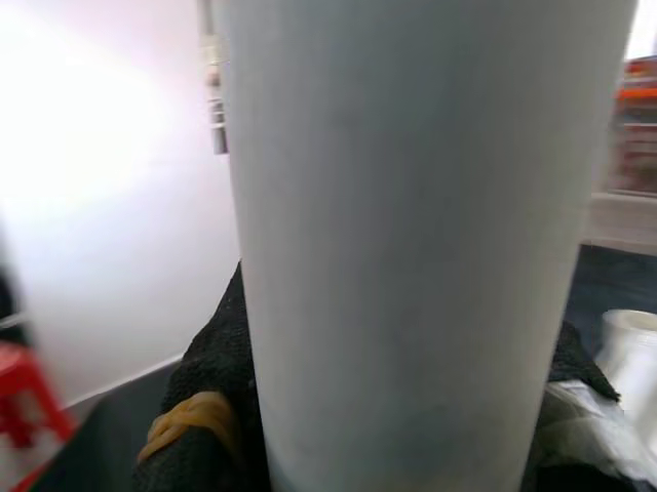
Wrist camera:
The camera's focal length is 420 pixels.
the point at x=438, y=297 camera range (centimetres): 4.7
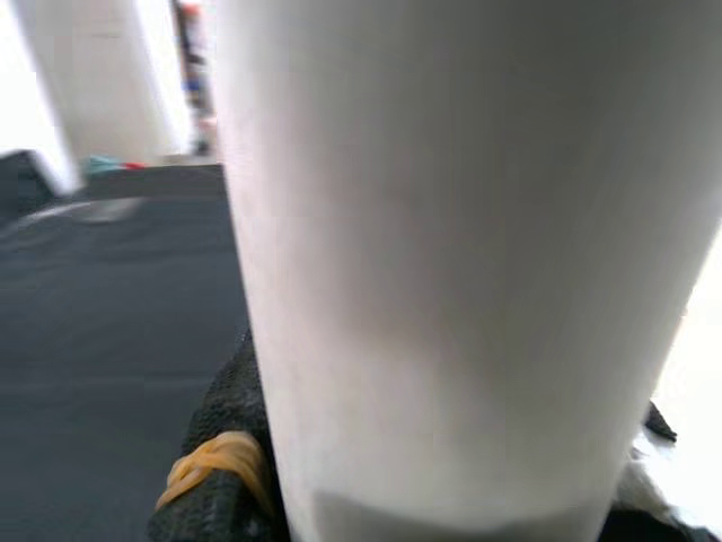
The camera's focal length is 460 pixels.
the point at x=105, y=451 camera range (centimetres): 27.0
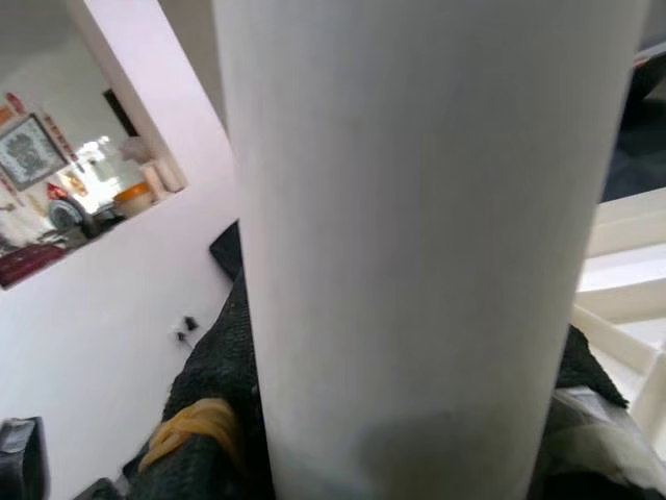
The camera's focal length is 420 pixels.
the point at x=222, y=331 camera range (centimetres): 6.7
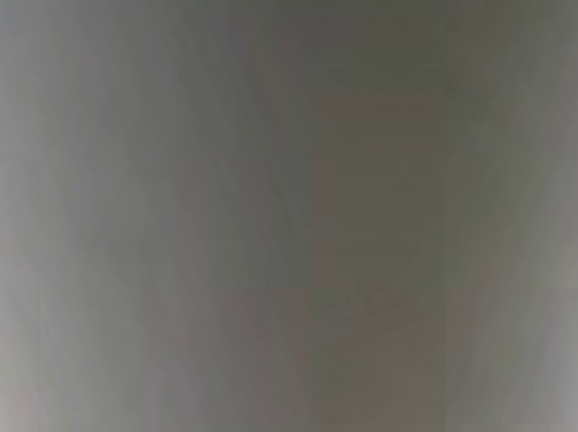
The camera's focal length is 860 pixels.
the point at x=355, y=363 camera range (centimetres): 4.4
